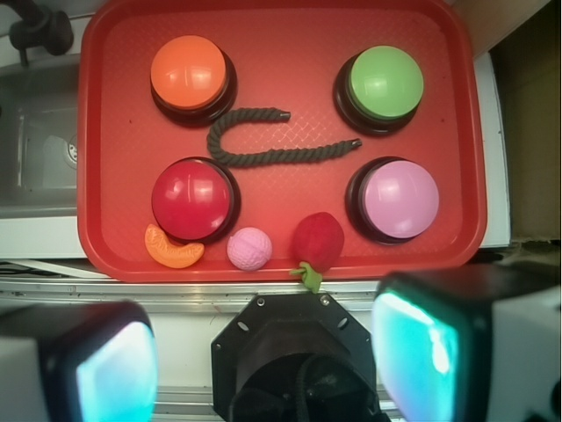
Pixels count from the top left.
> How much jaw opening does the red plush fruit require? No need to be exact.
4 cm.
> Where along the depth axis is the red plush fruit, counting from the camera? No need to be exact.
25 cm.
